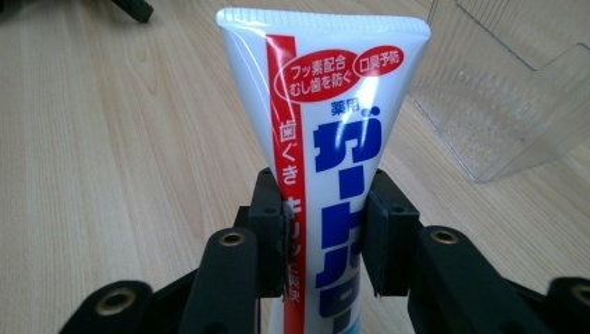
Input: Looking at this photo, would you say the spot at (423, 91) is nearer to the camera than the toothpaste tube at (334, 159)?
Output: No.
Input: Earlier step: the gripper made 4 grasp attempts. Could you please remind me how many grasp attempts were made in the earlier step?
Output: The gripper made 4 grasp attempts.
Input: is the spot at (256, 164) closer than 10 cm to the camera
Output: No.
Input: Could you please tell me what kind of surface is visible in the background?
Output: It is a light surface with a wood-grain look.
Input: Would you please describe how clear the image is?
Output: The image is fairly clear, and the larger printed text is readable.
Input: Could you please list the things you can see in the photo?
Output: Toothpaste tube, black gripper jaws, clear plastic container, dark object at the top edge
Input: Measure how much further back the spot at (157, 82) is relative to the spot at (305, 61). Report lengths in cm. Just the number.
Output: 20.2
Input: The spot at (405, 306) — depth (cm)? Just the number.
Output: 16.8
